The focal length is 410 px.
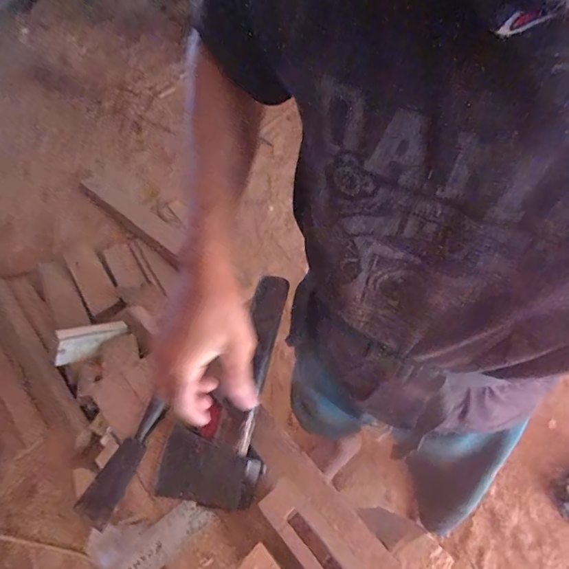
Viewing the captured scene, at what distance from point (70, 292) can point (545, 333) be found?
1.562 m

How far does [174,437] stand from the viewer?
461 millimetres

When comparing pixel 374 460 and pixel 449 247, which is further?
pixel 374 460

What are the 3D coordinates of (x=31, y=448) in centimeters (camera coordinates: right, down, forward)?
(-70.6, 45.7, 115.0)

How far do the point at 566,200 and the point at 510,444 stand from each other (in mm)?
465

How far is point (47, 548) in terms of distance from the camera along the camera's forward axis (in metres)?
1.012

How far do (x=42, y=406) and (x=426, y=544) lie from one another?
1180 millimetres

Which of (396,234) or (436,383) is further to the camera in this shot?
(436,383)

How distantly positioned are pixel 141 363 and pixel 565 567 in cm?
121.4

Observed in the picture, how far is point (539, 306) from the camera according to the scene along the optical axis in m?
0.236

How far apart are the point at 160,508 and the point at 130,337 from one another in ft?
2.849

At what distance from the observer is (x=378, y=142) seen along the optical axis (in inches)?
8.67

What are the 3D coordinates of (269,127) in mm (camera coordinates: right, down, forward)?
(-15, -156, 410)

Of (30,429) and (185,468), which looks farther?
(30,429)

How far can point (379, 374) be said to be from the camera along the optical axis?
40.0 centimetres

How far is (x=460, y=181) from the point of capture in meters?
0.211

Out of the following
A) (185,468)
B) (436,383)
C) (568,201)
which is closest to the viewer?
(568,201)

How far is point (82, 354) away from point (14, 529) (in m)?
0.452

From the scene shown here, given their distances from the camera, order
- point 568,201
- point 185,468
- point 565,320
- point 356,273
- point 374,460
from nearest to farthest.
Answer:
1. point 568,201
2. point 565,320
3. point 356,273
4. point 185,468
5. point 374,460

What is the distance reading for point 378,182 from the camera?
0.238 m

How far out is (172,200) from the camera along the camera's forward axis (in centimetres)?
173.6

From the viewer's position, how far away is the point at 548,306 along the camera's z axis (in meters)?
0.233

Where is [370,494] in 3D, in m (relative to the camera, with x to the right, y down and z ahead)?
(0.231, 0.562, 1.104)
